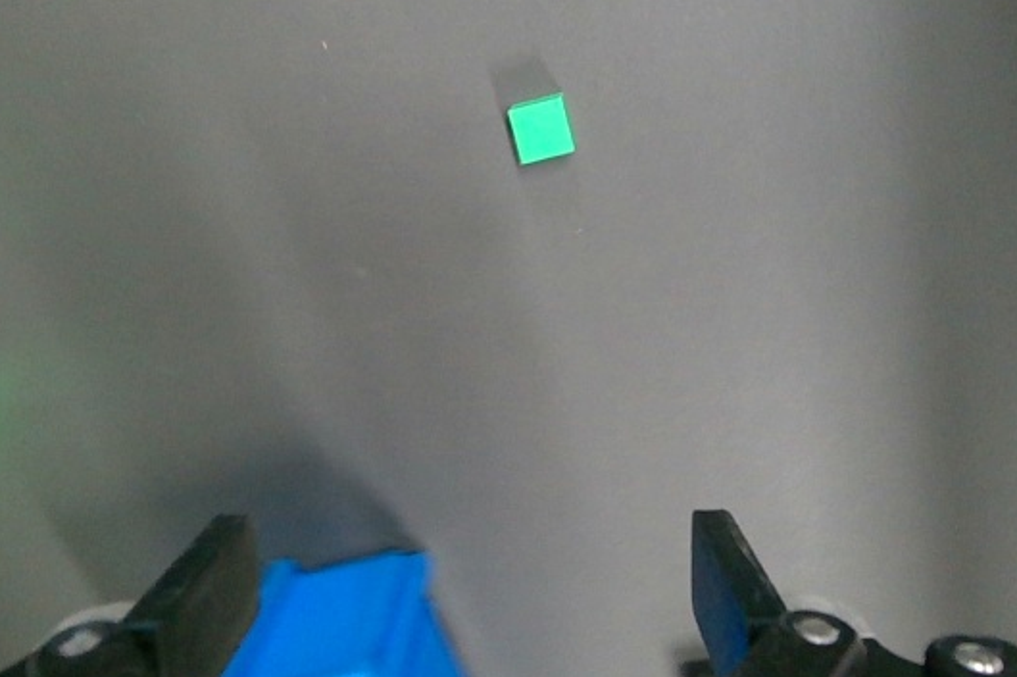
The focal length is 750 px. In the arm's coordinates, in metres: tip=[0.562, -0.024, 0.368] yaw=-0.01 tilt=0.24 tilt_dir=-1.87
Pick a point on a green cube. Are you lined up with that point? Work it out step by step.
Green cube: at (541, 125)
Spot straight below the gripper: (544, 202)
Offset right in the image ≈ -0.001 m
Offset up in the image ≈ 0.056 m
Image right, in the arm's axes = (cos(yaw), sin(yaw)) = (cos(-0.01), sin(-0.01)) = (1.000, -0.010)
Image up, in the arm's axes = (-sin(yaw), cos(yaw)) = (0.010, 1.000)
Move = offset right * image right + offset up * image up = -0.001 * (1.000, -0.010) + 0.056 * (0.010, 1.000) = (0.000, 0.056) m
Target = tip + move = (0.562, -0.024) + (0.000, 0.056) = (0.562, 0.032) m
Length of the move = sqrt(0.000^2 + 0.056^2) = 0.056 m
Lined up (within 0.02 m)? 0.056 >= 0.02, so no
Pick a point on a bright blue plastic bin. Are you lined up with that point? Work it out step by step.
Bright blue plastic bin: at (345, 651)
Spot straight below the gripper: (544, 202)
Offset right in the image ≈ -0.134 m
Offset up in the image ≈ -0.287 m
Image right, in the arm's axes = (cos(yaw), sin(yaw)) = (cos(-0.01), sin(-0.01)) = (1.000, -0.010)
Image up, in the arm's axes = (-sin(yaw), cos(yaw)) = (0.010, 1.000)
Move = offset right * image right + offset up * image up = -0.134 * (1.000, -0.010) + (-0.287) * (0.010, 1.000) = (-0.137, -0.286) m
Target = tip + move = (0.562, -0.024) + (-0.137, -0.286) = (0.425, -0.310) m
Length of the move = sqrt((-0.137)^2 + (-0.286)^2) = 0.317 m
Lined up (within 0.02 m)? 0.317 >= 0.02, so no
